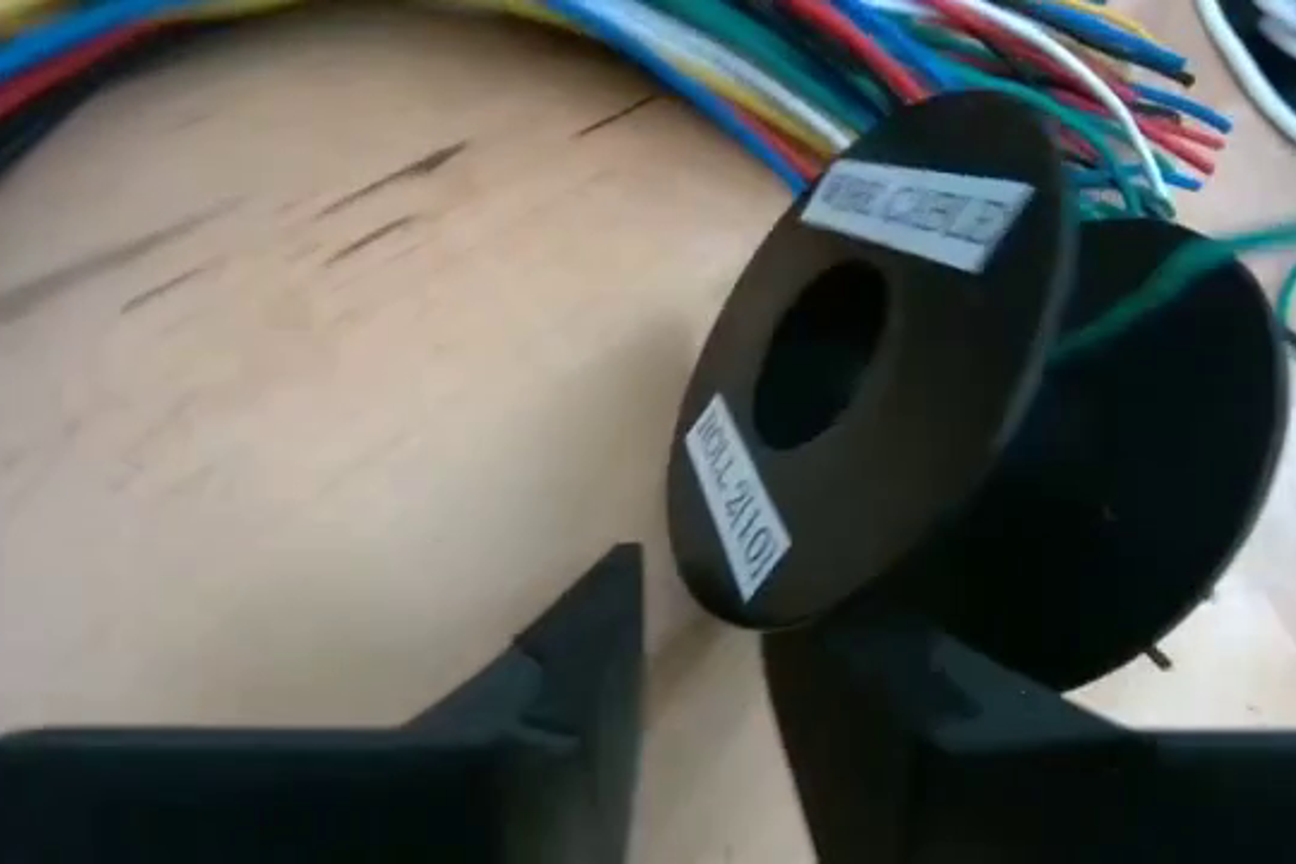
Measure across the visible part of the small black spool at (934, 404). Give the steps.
True size ≈ 6.7 cm
Edge pixels: (745, 275), (1209, 592)
Apparent size = sqrt((1209 - 745)^2 + (592 - 275)^2) = 562 px
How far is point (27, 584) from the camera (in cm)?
8.1
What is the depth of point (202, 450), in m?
0.09
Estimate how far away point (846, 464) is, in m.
0.07
